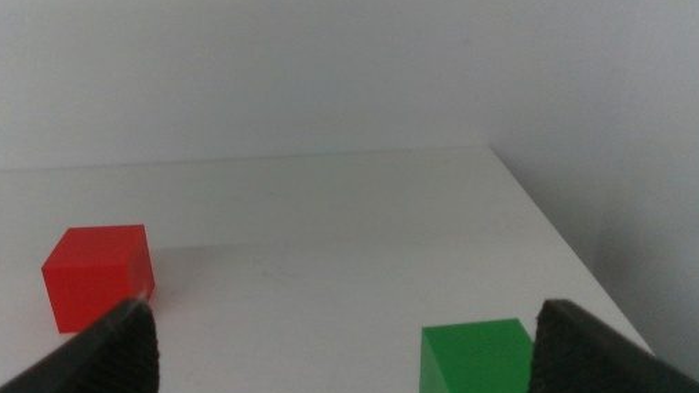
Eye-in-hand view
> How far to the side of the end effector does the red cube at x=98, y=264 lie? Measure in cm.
Left: 13.8 cm
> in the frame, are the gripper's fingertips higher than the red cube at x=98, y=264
No
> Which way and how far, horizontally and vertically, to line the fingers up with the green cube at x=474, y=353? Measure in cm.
Right: 6.9 cm, down: 10.5 cm
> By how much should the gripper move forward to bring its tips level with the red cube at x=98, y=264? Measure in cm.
23.8 cm
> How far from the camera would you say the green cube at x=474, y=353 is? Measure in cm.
28.9 cm
